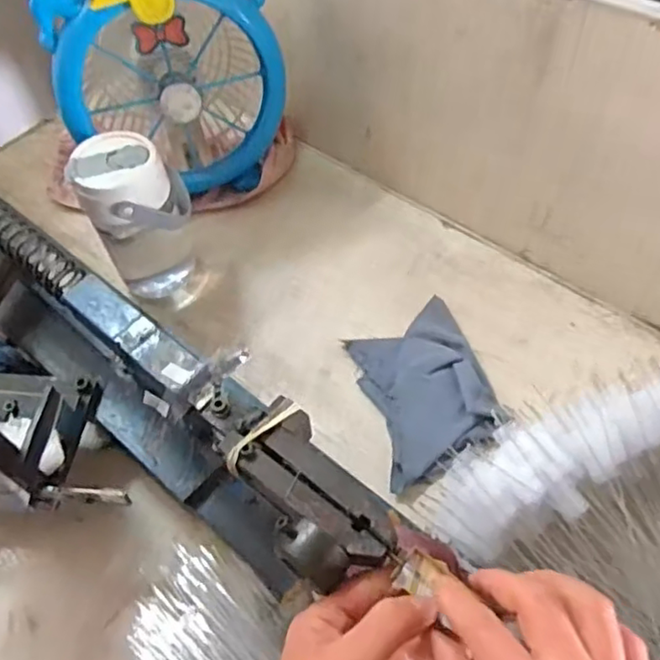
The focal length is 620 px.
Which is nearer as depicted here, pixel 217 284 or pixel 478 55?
pixel 478 55

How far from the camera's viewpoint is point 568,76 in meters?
0.51

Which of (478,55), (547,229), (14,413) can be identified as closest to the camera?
(14,413)

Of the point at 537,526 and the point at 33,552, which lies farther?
the point at 33,552

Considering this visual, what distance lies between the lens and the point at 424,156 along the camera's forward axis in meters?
0.67

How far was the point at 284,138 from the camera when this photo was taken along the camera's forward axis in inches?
30.06

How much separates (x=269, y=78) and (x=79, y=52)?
0.19 meters

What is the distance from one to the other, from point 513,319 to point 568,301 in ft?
0.20

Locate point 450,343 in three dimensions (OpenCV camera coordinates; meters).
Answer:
(0.116, 0.013, 0.594)

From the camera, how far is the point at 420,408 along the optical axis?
0.55m

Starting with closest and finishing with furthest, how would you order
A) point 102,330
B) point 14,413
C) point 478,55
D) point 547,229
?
point 102,330 < point 14,413 < point 478,55 < point 547,229

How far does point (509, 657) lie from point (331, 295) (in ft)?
1.40

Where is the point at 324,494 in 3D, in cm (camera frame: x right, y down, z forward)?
(-0.3, 9.4, 35.2)

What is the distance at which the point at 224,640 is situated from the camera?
45.2 centimetres

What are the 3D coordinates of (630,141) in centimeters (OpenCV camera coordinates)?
(24.6, -15.5, 50.6)

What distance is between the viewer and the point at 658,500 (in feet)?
1.51

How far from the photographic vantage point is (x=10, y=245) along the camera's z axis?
48.9 cm

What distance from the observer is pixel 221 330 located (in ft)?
2.07

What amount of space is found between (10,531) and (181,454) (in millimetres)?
171

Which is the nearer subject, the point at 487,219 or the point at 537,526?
the point at 537,526

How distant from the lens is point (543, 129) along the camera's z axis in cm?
55.3

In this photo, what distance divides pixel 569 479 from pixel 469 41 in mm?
383

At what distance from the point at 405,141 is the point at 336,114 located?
0.10 metres
